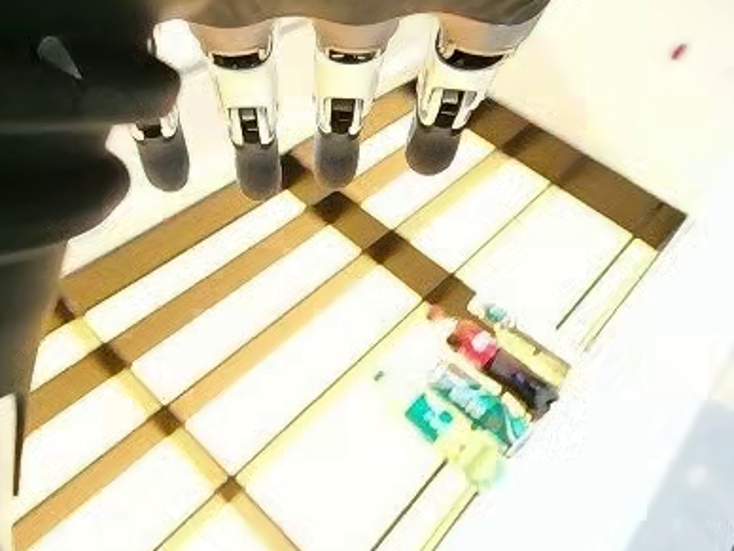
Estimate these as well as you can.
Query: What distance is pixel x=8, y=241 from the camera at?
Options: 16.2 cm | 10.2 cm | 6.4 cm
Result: 6.4 cm
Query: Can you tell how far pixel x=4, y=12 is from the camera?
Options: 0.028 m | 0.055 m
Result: 0.055 m
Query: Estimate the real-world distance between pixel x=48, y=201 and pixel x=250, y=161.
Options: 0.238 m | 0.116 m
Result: 0.116 m
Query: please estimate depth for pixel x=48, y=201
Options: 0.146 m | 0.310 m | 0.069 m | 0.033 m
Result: 0.069 m
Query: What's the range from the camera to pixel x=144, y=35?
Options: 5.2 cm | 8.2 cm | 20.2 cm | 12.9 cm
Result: 8.2 cm
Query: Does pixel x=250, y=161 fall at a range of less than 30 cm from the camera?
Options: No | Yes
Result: Yes
